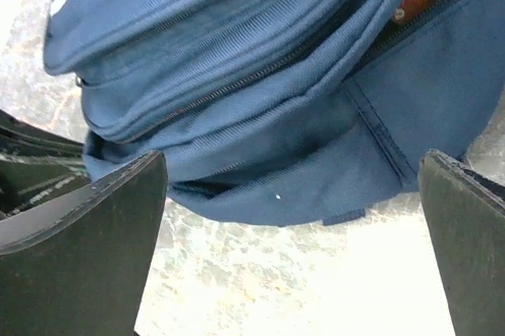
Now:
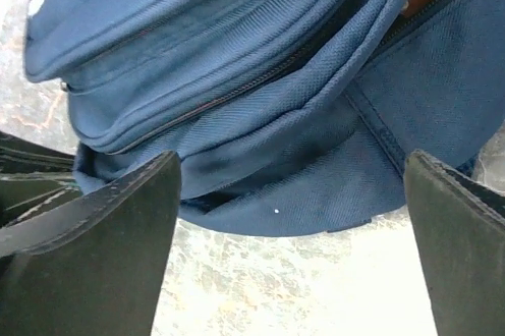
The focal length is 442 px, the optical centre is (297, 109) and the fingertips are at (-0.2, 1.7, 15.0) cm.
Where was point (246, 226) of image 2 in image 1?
[249, 213]
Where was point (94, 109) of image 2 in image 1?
[108, 100]
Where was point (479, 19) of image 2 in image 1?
[467, 28]
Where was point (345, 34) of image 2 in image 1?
[345, 30]
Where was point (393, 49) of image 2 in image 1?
[390, 52]
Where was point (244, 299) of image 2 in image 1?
[243, 292]
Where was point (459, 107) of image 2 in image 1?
[450, 108]
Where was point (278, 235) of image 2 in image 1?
[278, 225]
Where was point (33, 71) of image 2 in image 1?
[53, 65]
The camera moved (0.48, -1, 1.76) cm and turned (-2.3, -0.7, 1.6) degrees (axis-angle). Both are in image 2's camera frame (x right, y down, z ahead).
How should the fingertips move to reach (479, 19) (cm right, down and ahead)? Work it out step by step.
Match in image 1: (467, 28)
Lens distortion: small
Without the rotation = (467, 28) rotated by (2.3, 0.7, -1.6) degrees = (472, 4)
Parallax in y = 4 - 19 = -15 px
Pixels from centre = 4 - 109 = -105 px
Depth = (focal length · move down - pixels from centre · move ahead) / parallax = (442 · (-1) - (-105) · 1.76) / (-15) = (-442 - (-184.8)) / (-15) = -257.2 / (-15) = 17.1 cm
Right of the camera = (x - centre x) · depth / focal length = (479 - 297) · 17.1 / 442 = 7.0 cm
Down from the camera = (y - centre y) · depth / focal length = (19 - 109) · 17.1 / 442 = -3.5 cm
Offset = (right, down, depth) - fingertips = (7.0, -3.5, 17.1) - (-0.2, 1.7, 15.0) = (7.2, -5.2, 2.1) cm
If I closed now, would that point be between the fingertips? no
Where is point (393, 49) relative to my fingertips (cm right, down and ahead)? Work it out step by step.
Match in image 1: (390, 52)
Lens distortion: small
Without the rotation = (390, 52) rotated by (2.3, 0.7, -1.6) degrees = (394, 31)
Parallax in y = 31 - 49 = -18 px
Pixels from centre = 31 - 109 = -78 px
Depth = (focal length · move down - pixels from centre · move ahead) / parallax = (442 · (-1) - (-78) · 1.76) / (-18) = (-442 - (-137.28)) / (-18) = -304.72 / (-18) = 16.9 cm
Right of the camera = (x - centre x) · depth / focal length = (393 - 297) · 16.9 / 442 = 3.7 cm
Down from the camera = (y - centre y) · depth / focal length = (49 - 109) · 16.9 / 442 = -2.3 cm
Offset = (right, down, depth) - fingertips = (3.7, -2.3, 16.9) - (-0.2, 1.7, 15.0) = (3.9, -4.0, 1.9) cm
If I closed now, would that point be between the fingertips? no
